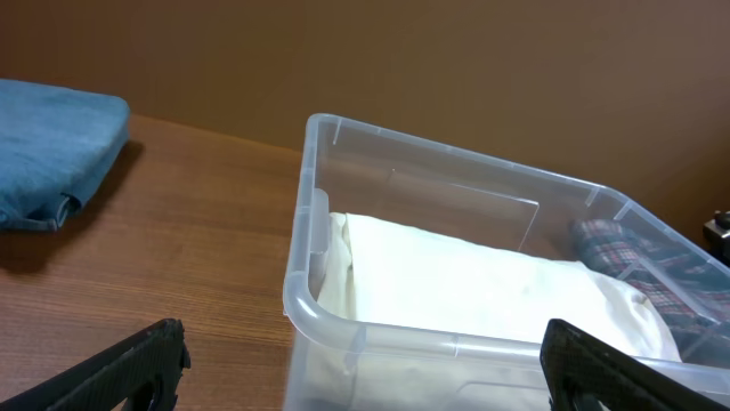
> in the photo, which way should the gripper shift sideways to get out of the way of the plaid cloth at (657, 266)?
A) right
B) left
B) left
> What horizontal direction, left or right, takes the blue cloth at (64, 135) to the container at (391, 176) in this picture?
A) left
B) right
B) right
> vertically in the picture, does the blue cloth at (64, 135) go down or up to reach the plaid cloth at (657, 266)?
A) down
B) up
A) down
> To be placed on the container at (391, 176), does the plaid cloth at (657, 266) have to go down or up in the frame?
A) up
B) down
A) up
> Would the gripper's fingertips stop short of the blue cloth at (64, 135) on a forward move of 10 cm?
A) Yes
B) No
A) Yes
